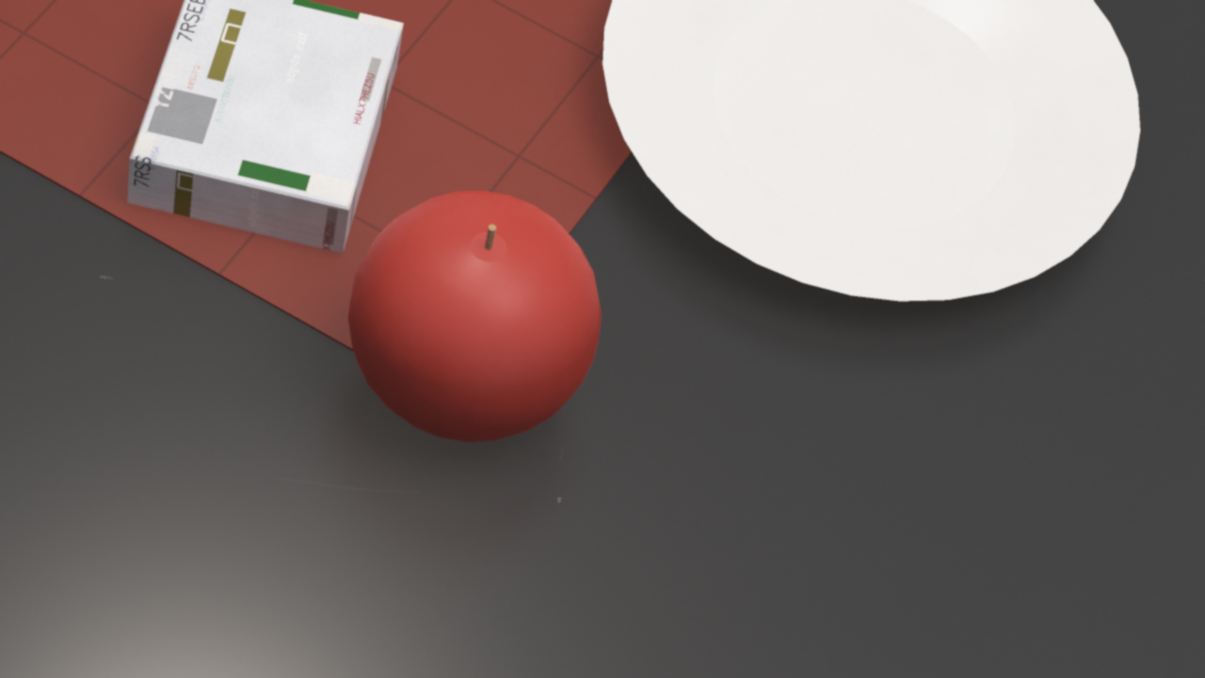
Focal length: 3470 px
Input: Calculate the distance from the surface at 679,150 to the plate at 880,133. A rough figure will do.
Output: approx 8 centimeters
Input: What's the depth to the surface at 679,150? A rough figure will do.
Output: It's roughly 121 centimeters from the lens.
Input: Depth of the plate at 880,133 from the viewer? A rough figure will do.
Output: I'd estimate 124 centimeters.
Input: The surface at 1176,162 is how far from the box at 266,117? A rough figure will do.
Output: That's roughly 33 centimeters.
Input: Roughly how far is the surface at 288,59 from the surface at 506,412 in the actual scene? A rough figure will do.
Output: Straight line: 17 centimeters.
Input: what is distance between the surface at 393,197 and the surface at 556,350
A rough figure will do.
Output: I get 13 centimeters.
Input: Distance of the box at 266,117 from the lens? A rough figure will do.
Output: It's 118 centimeters away.
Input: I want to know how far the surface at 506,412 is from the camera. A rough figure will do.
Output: Roughly 110 centimeters.
